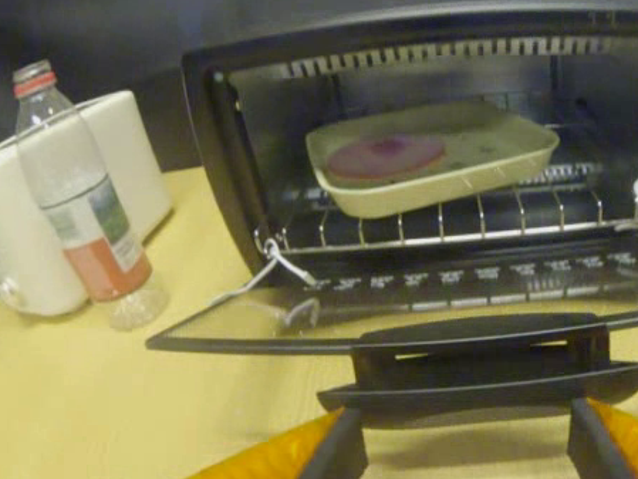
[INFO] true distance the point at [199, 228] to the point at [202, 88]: 27 cm
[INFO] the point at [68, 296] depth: 40 cm
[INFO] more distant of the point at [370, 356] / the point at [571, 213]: the point at [571, 213]
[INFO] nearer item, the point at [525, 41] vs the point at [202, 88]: the point at [525, 41]
